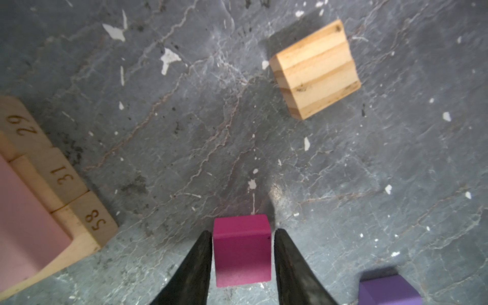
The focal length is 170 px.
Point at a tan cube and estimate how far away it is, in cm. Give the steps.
Position in the image: (314, 67)
Edge pixels: (300, 40), (334, 101)
Span in the image = √((334 - 300)² + (101 - 40)²) = 70 px
Physical span ≈ 2.9 cm
Distance = focal length × physical span / span in the image = 170 × 2.9 / 70 = 7.0 cm
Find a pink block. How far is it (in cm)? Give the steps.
Position in the image: (243, 233)
Edge pixels: (214, 252), (270, 248)
Span in the image = √((270 - 214)² + (252 - 248)²) = 56 px
Physical span ≈ 2.9 cm
Distance = focal length × physical span / span in the image = 170 × 2.9 / 56 = 8.8 cm
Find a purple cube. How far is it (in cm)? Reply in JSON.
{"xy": [390, 290], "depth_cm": 11.0}
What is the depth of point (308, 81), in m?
0.074
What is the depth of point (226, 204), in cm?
9.8
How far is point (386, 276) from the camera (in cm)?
12.0
